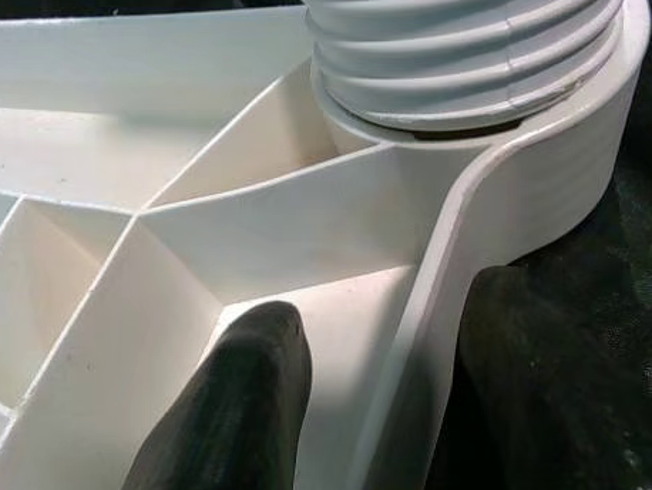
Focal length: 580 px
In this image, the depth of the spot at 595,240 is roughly 4.8 in.
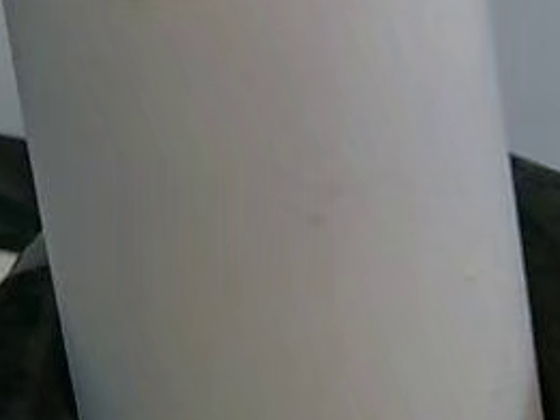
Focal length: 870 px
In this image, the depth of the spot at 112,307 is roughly 2.4 in.
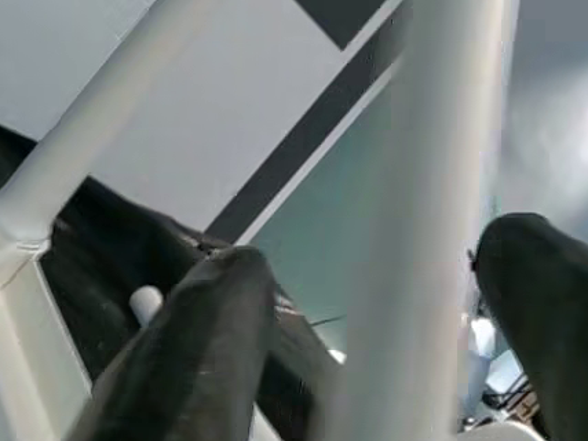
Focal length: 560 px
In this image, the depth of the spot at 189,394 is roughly 2.6 in.
